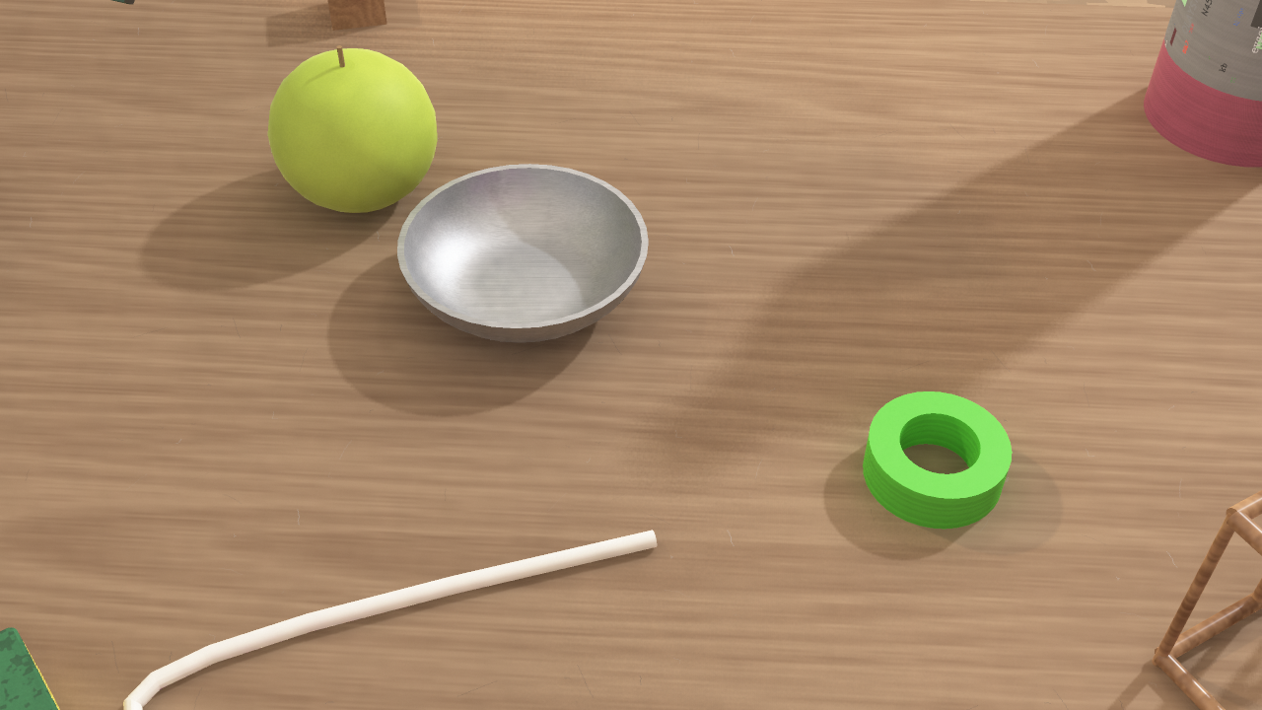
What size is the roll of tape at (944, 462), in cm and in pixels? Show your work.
Actual size ≈ 5.4 cm
Endpoints: (868, 439), (1004, 480)
Apparent size = √((1004 − 868)² + (480 − 439)²) = 142 px
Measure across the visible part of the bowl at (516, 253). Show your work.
Actual size ≈ 11.1 cm
Endpoints: (399, 260), (647, 246)
Apparent size = √((647 − 399)² + (260 − 246)²) = 248 px
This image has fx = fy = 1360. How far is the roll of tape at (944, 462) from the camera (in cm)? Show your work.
Distance = focal length × actual size / apparent size = 1360 × 5.4 / 142 = 51.7 cm
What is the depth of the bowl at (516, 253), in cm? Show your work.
Distance = focal length × actual size / apparent size = 1360 × 11.1 / 248 = 60.9 cm
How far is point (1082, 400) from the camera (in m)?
0.584
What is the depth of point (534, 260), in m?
0.639
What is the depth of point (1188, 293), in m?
0.632
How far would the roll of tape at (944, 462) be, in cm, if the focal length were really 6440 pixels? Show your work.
Distance = focal length × actual size / apparent size = 6440 × 5.4 / 142 = 244.9 cm
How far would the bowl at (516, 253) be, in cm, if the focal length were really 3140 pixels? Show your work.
Distance = focal length × actual size / apparent size = 3140 × 11.1 / 248 = 140.5 cm
